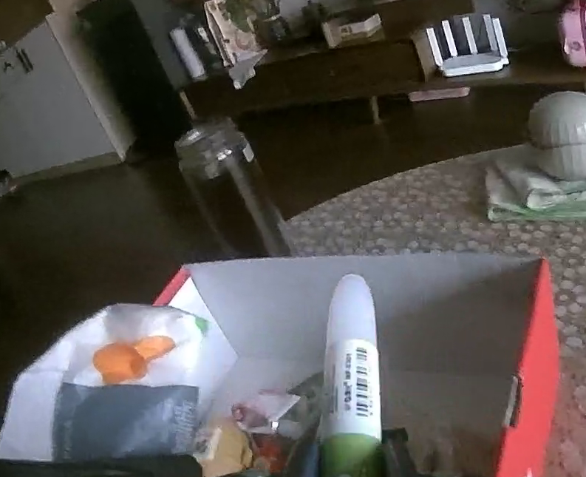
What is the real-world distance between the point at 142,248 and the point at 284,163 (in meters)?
0.636

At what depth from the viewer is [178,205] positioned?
2.262 m

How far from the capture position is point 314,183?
189.3cm

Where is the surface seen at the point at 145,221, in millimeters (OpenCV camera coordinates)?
(-622, -83, 2287)

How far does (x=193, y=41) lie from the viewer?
234.9cm

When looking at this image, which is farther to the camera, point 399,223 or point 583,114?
point 399,223

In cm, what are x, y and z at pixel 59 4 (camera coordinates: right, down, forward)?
(-128.3, -130.8, 263.4)

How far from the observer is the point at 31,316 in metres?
2.090

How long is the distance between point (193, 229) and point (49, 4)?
5.824 feet

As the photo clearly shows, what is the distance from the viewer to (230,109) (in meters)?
2.421

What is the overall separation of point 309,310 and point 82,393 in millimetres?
228

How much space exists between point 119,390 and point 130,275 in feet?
6.035

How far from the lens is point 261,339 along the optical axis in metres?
0.454

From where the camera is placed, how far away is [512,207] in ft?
1.649

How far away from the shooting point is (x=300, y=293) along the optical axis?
1.310 ft

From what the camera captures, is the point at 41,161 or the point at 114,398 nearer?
the point at 114,398

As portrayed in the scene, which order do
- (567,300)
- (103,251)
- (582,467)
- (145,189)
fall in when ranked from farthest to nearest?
(145,189) > (103,251) > (567,300) > (582,467)

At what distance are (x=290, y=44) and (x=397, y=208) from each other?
70.82 inches

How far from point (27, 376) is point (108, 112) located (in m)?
3.018

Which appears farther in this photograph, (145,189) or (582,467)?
(145,189)

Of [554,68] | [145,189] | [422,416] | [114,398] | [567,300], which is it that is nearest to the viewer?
[114,398]

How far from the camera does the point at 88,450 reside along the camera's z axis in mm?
183

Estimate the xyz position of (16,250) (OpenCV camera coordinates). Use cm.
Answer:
(-157.3, 1.7, 286.5)
